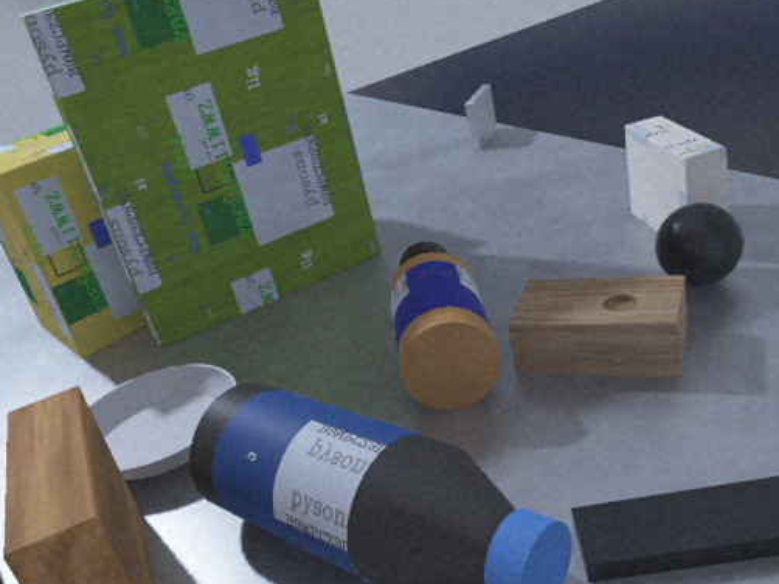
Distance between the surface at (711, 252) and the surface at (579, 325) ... 9 centimetres
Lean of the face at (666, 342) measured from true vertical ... 0°
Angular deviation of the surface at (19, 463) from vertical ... 90°
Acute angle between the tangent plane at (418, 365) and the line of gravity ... 0°
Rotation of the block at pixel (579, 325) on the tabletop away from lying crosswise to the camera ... 21°
